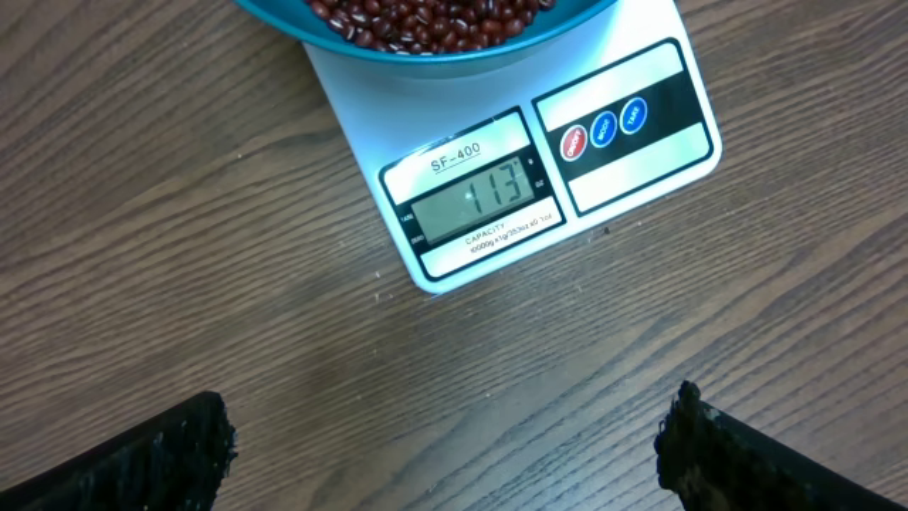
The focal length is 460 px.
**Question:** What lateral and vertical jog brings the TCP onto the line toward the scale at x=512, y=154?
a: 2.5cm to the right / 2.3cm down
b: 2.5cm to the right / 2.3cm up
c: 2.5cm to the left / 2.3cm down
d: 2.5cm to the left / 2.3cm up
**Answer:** b

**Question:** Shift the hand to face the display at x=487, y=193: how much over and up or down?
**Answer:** 1.4cm to the right / 0.7cm up.

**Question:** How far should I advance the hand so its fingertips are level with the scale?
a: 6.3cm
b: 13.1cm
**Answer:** b

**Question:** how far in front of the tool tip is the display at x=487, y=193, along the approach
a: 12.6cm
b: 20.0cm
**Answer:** a

